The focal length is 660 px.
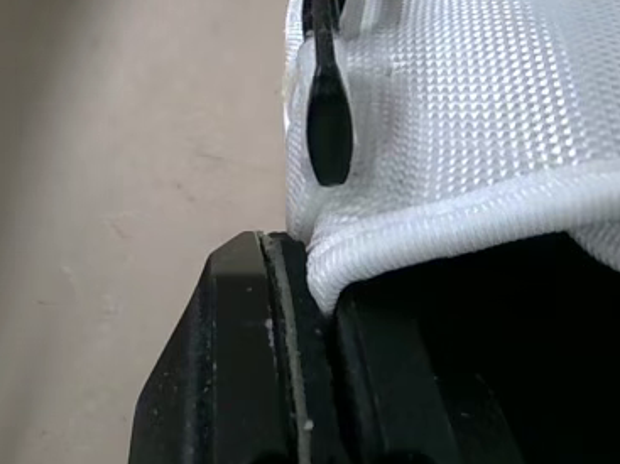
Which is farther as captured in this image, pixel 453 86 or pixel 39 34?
pixel 39 34

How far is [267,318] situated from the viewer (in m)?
0.064

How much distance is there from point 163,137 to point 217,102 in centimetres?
1.4

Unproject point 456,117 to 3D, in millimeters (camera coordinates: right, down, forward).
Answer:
(17, -13, 77)

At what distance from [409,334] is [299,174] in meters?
0.029

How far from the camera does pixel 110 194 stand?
0.129m

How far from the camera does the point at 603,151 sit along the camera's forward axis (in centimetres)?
6.6

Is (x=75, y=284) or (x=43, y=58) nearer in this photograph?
(x=75, y=284)

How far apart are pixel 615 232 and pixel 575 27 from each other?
3.0cm

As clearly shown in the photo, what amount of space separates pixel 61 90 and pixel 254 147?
0.053 meters

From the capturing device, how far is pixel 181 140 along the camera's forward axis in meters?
0.136

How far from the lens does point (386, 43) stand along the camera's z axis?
0.093 meters

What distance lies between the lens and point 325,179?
0.078m

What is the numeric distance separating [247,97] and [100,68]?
0.040 metres

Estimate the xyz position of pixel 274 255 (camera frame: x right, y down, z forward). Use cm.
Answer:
(-0.4, 0.3, 7.2)

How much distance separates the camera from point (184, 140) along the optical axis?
0.445ft

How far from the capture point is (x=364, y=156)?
3.08 inches

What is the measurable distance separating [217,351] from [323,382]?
0.033 ft

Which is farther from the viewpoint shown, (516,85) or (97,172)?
(97,172)

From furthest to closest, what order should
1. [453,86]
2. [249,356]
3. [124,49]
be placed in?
[124,49]
[453,86]
[249,356]

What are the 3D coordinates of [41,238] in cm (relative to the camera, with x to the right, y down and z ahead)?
(-5.3, 0.1, 12.5)

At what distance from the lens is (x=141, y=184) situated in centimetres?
13.0

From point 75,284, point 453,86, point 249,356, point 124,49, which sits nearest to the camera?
point 249,356
